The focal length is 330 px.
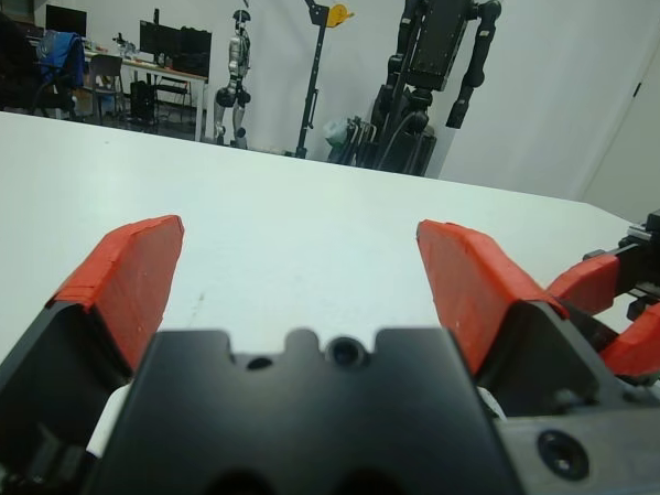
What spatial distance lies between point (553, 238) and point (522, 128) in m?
2.151

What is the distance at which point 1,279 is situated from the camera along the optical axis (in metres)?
0.177

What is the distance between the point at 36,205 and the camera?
10.41 inches

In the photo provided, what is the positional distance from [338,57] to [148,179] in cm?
254.9

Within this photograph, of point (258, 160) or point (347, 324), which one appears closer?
point (347, 324)

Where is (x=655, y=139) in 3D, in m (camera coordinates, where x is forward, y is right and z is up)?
(2.024, 1.883, 0.625)

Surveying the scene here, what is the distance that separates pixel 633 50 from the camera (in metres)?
2.090

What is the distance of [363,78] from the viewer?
260.2 centimetres

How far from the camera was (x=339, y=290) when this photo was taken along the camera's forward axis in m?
0.254

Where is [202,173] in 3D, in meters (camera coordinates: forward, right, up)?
(0.444, -0.175, 0.101)

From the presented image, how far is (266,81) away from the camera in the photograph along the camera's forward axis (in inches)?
102.45

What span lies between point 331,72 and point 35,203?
8.717 ft

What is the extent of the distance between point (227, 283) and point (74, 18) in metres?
3.778

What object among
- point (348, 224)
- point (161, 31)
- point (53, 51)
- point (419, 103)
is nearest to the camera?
point (348, 224)

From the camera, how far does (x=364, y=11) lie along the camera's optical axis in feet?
7.960

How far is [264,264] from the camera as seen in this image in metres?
0.264

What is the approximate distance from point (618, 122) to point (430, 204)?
8.263 feet

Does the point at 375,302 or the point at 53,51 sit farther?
the point at 53,51

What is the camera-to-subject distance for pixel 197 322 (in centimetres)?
18.5

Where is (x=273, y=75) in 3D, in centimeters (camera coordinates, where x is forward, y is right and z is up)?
(258.3, -43.8, 133.2)

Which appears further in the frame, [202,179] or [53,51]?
[53,51]

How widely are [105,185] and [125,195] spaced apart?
0.033 m

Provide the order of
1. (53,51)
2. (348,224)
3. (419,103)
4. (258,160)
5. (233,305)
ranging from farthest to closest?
(53,51) > (419,103) > (258,160) > (348,224) > (233,305)
